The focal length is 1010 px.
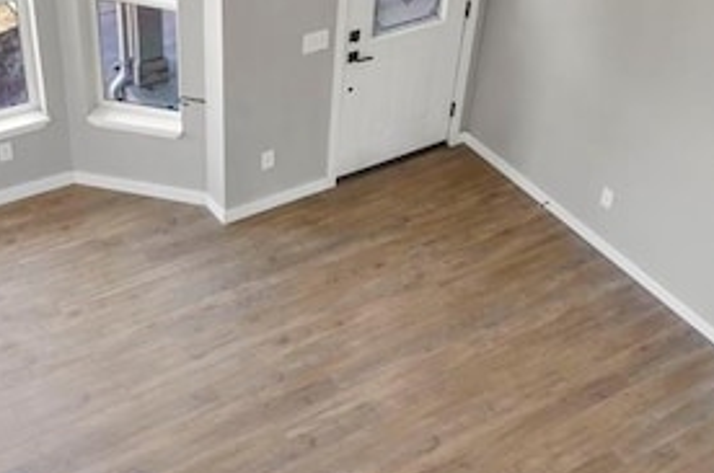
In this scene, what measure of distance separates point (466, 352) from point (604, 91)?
173cm

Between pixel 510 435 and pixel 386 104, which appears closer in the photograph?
pixel 510 435

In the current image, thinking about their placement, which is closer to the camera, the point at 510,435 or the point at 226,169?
the point at 510,435

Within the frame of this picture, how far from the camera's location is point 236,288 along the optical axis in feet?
18.8

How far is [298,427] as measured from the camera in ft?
16.3

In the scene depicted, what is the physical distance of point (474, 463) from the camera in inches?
191

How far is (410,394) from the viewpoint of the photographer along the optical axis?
5.19 metres

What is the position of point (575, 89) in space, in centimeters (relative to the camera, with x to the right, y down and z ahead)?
(130, -88, 605)

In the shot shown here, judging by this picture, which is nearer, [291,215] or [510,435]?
[510,435]

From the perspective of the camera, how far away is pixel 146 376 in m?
5.15

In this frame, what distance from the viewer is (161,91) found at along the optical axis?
6.17 meters

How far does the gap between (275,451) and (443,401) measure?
3.00ft

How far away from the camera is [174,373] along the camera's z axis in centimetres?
518

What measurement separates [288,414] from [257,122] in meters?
1.86

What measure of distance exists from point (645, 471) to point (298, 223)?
2528 mm

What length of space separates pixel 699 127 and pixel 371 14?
203 cm

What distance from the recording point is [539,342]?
556 centimetres

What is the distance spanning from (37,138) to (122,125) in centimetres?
52

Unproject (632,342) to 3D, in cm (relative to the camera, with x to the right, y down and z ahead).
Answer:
(152, 59, 561)

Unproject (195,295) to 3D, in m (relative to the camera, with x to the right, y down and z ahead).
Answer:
(-0.91, 0.33, 5.65)

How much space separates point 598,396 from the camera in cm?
526
